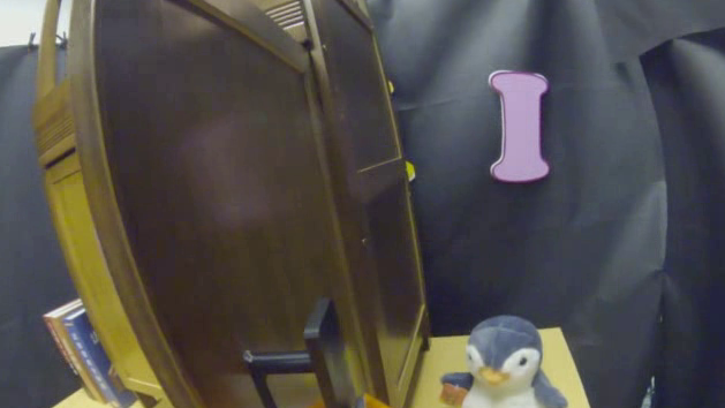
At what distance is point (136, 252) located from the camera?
0.090 meters

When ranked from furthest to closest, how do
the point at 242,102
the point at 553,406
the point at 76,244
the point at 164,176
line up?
the point at 76,244, the point at 553,406, the point at 242,102, the point at 164,176

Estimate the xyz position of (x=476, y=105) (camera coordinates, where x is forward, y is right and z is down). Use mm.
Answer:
(815, 267, -270)

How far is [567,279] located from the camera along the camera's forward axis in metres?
0.820

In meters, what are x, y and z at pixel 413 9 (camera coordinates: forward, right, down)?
(0.800, 0.130, -0.558)

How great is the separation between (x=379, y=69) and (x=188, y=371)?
62.8 cm

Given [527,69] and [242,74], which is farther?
[527,69]

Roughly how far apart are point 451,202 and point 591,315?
0.514 metres

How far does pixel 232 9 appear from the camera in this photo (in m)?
0.165

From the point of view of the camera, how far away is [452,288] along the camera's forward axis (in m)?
0.889

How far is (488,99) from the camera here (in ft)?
2.649

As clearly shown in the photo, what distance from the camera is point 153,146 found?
0.106 m

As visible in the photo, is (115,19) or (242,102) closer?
(115,19)

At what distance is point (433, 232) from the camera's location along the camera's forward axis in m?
0.875

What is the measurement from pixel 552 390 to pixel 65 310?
3.277 ft

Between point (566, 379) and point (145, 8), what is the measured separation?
0.729 metres

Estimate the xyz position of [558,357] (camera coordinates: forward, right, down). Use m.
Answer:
(0.574, 0.383, 0.315)

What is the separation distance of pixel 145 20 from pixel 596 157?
0.925 m

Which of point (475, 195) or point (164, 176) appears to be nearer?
point (164, 176)

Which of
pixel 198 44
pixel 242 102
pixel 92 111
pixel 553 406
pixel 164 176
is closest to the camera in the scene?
pixel 92 111

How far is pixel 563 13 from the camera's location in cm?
72.9

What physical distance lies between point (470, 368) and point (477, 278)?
48.3 centimetres

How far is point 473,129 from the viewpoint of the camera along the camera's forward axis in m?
0.825
